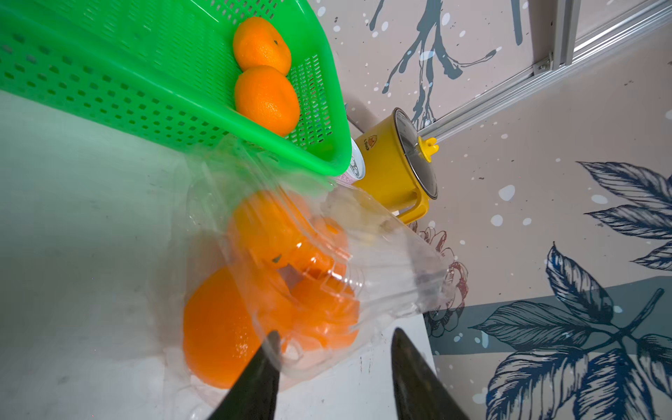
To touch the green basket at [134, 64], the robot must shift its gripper ten centimetres to the left, nine centimetres up and seven centimetres forward.
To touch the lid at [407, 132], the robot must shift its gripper thirteen centimetres to the right, one centimetre up and thirty-six centimetres forward.
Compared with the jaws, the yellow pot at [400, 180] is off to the right.
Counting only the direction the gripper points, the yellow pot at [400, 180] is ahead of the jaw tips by thirty centimetres.
